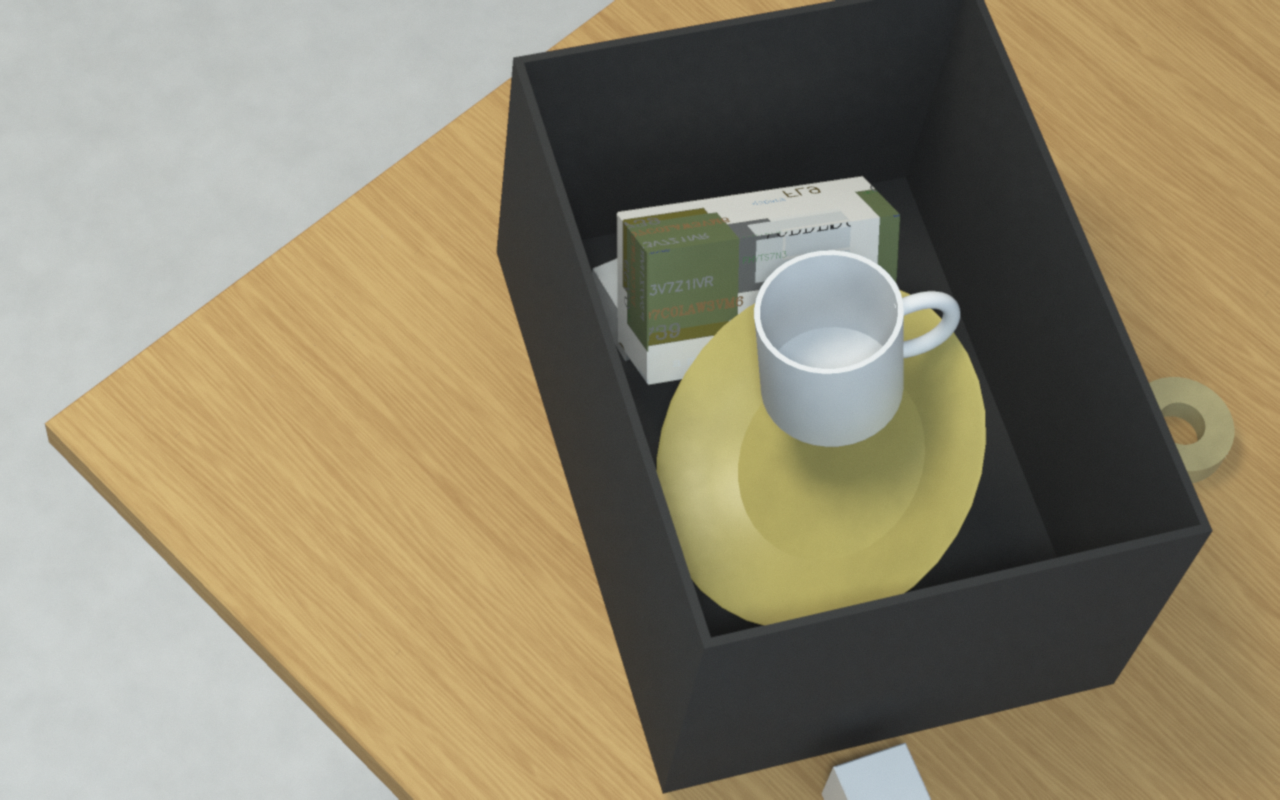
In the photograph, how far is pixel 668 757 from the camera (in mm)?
1544

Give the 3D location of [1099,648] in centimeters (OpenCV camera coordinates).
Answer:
(27.9, 15.1, 157.9)

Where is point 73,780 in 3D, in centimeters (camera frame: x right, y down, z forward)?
(-53.1, 35.7, 243.6)

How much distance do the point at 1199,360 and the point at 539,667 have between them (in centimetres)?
50.9

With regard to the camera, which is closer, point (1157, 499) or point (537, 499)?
point (1157, 499)

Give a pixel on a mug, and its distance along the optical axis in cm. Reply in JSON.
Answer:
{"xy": [835, 333], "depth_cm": 159.1}

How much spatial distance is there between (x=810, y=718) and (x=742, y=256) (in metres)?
0.292

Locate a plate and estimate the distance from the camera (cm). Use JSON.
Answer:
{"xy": [812, 502], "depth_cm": 159.6}

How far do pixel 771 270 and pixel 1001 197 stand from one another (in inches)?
6.14

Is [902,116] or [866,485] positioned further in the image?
[902,116]

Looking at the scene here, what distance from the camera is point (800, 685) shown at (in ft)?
4.874

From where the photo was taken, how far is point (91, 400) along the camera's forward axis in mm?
1678

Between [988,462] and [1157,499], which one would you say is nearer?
[1157,499]

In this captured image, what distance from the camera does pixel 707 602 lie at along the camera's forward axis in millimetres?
1646

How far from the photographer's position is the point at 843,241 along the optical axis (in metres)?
1.639

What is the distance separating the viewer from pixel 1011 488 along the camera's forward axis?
170.7 cm

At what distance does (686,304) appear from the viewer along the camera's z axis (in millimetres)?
1623

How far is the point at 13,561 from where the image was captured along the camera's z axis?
2538 millimetres

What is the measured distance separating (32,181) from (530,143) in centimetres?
131.5
